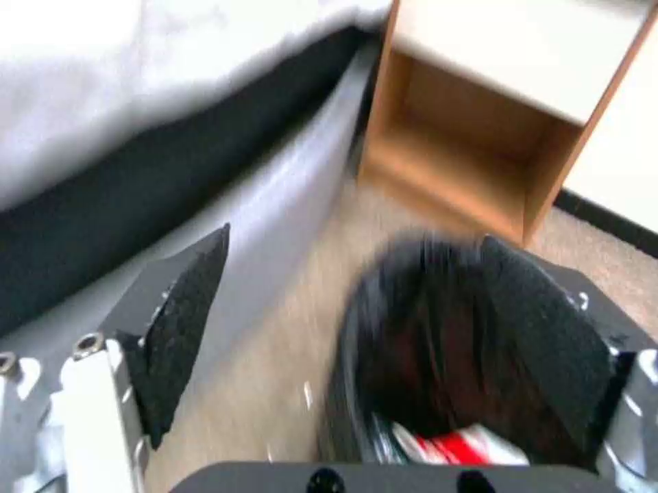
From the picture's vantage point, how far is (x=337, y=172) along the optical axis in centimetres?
72.5

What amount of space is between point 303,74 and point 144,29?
332 mm

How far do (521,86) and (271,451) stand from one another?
617mm

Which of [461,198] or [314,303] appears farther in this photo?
[461,198]

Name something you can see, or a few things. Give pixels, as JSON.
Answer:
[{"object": "bin", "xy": [418, 329]}]

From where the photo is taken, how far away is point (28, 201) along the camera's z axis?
0.220 meters

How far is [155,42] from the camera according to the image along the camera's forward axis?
9.30 inches

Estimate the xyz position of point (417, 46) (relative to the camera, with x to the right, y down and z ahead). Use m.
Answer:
(0.172, -0.288, 0.640)

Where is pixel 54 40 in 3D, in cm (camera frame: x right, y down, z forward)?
(-14.4, -8.2, 17.6)

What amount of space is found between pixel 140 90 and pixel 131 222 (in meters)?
0.111

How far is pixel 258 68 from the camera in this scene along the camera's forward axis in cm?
38.4

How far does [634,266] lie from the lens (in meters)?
0.861

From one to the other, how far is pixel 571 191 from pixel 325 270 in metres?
0.741

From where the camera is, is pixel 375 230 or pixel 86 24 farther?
pixel 375 230

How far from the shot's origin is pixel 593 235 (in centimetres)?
91.5

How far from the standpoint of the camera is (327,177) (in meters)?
0.648

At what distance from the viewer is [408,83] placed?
3.220 ft

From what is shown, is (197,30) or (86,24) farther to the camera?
(197,30)
